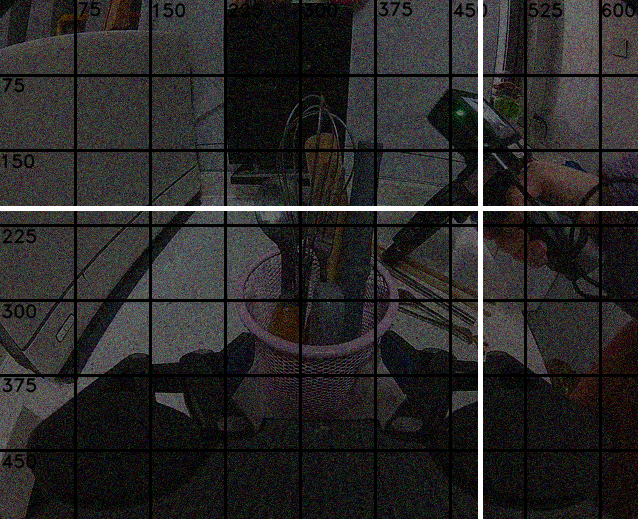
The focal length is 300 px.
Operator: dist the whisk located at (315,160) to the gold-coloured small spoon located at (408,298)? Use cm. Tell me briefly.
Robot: Somewhere around 17.4 cm.
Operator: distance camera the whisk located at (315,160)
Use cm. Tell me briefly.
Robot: Around 17.5 cm.
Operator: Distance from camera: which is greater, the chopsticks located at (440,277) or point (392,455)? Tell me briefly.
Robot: The chopsticks located at (440,277) is further.
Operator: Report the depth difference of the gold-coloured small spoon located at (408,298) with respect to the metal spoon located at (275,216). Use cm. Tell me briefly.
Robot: Roughly 11.6 cm farther from the camera.
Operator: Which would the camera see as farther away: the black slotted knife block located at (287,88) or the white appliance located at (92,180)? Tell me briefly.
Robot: I'd go with the black slotted knife block.
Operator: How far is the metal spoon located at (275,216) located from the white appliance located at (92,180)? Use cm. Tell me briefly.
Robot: Around 18.9 cm.
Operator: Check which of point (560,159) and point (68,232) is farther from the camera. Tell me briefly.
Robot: Farther: point (560,159)
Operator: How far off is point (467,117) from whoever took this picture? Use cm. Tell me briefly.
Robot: Point (467,117) sits about 17.7 cm away.
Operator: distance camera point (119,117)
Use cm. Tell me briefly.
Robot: Maybe 21.8 cm.
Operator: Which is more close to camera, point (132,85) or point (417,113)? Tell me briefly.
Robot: Point (132,85) is closer to the camera.
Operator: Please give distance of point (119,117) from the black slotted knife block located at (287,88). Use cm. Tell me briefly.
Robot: Estimated: 20.3 cm.
